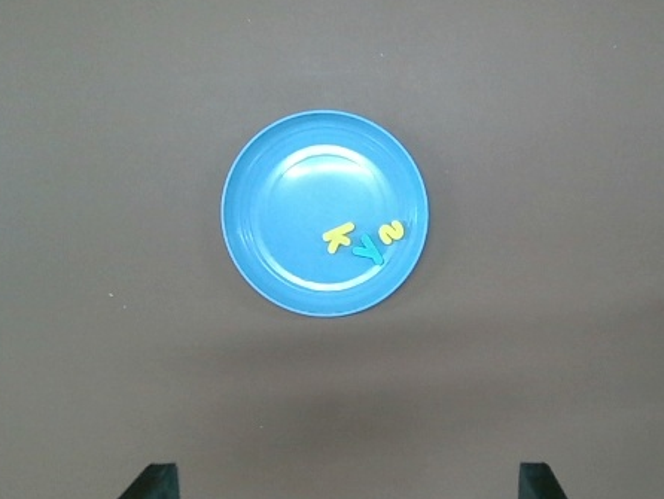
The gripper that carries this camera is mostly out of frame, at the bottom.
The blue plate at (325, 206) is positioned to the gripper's left.
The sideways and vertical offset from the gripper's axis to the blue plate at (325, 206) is 52 millimeters to the left and 77 millimeters up.
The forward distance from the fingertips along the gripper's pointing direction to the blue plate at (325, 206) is 415 millimeters.
